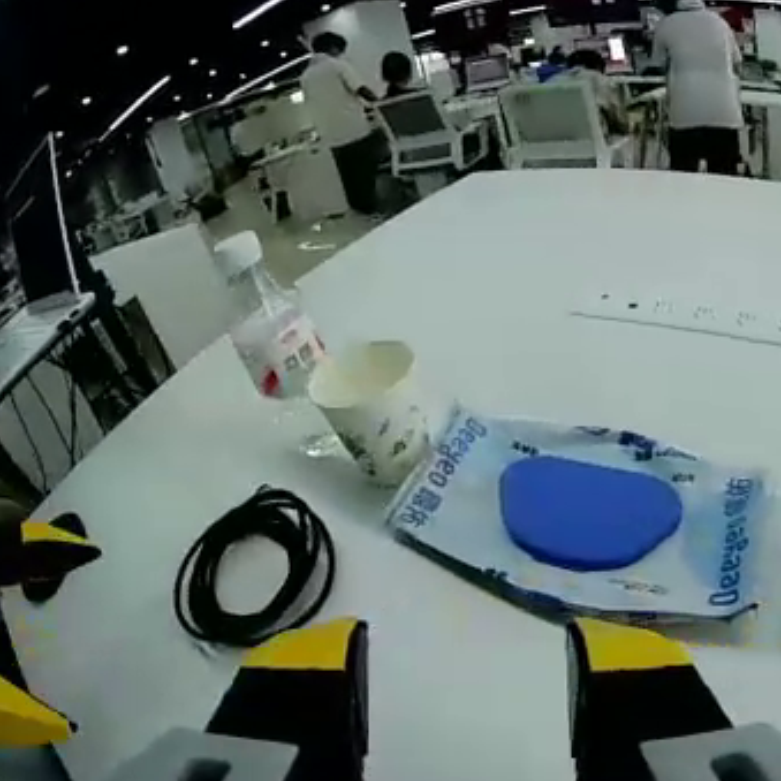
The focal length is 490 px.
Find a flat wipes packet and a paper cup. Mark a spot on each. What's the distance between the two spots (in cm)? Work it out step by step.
Flat wipes packet: pixel (588, 519), depth ≈ 25.7 cm
Paper cup: pixel (376, 411), depth ≈ 27.9 cm
Gap across the image ≈ 13.3 cm
Depth gap = 27.9 − 25.7 = 2.2 cm
Distance = √(gap across the image² + depth gap²) = √(13.3² + 2.2²) = 13.5 cm
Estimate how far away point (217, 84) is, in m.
4.139
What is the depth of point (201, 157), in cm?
441.9
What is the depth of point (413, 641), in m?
0.235
